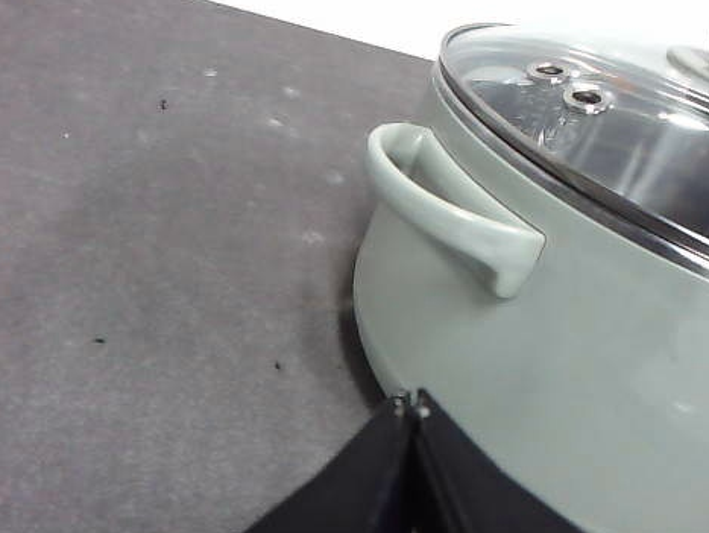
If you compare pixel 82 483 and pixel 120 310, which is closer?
pixel 82 483

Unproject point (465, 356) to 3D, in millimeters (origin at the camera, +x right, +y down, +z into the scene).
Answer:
(38, 31, 235)

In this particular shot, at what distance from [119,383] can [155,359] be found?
0.76 inches

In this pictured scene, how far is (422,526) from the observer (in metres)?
0.108

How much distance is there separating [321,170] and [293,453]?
0.806 ft

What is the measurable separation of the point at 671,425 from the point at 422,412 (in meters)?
0.120

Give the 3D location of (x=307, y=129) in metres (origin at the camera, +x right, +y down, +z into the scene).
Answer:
(-0.035, -0.102, 0.519)

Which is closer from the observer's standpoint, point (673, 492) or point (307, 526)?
point (307, 526)

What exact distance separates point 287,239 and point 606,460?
0.737ft

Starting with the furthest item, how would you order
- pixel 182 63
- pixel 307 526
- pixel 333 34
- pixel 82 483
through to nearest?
pixel 333 34 > pixel 182 63 > pixel 82 483 > pixel 307 526

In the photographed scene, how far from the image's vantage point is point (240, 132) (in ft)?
1.588

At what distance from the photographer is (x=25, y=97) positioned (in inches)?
17.28

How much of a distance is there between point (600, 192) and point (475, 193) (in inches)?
1.62

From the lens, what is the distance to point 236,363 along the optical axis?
0.297 m

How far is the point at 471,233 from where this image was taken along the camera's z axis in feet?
0.665

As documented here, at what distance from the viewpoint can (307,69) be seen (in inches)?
24.94

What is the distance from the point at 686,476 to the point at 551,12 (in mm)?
690

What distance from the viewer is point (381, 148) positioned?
22.9 centimetres

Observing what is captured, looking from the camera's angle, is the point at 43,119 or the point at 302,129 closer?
the point at 43,119

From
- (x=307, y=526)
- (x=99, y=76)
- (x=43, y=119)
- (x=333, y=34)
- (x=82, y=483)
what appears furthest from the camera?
(x=333, y=34)

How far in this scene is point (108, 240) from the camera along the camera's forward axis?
34.4 centimetres

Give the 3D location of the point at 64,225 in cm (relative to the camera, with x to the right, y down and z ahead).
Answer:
(-13.8, -2.0, 34.4)

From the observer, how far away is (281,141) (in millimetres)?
491
